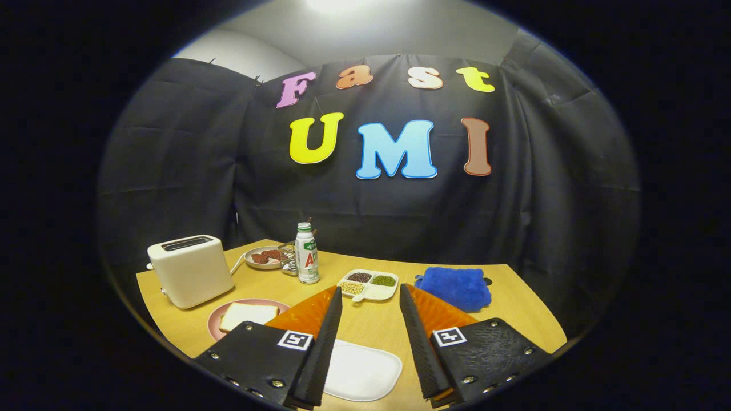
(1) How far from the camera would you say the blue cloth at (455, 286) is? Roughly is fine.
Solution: about 0.36 meters
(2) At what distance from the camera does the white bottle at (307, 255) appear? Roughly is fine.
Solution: about 0.49 meters
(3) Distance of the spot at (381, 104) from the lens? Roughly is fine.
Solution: about 0.79 meters
